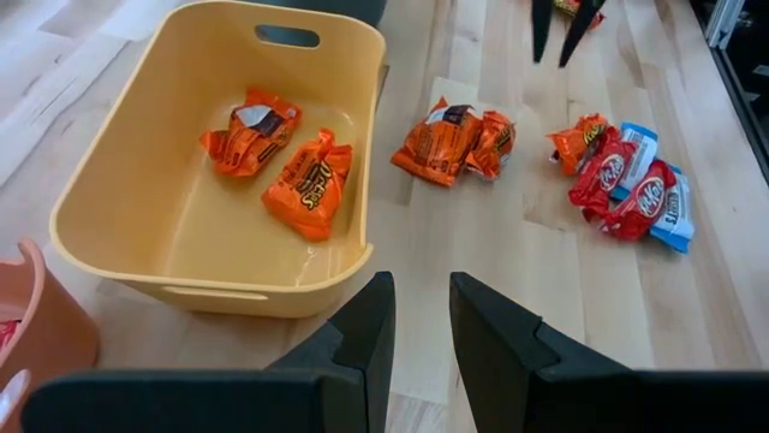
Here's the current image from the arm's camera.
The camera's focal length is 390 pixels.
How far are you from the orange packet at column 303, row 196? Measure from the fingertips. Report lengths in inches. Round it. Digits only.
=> 6
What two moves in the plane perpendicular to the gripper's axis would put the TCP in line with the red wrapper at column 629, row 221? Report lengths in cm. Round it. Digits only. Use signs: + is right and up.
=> +17, -4
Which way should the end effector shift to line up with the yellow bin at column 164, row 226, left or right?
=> left
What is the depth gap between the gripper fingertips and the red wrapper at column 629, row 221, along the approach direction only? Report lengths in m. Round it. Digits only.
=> 0.17
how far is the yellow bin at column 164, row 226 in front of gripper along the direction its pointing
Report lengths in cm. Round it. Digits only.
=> 13
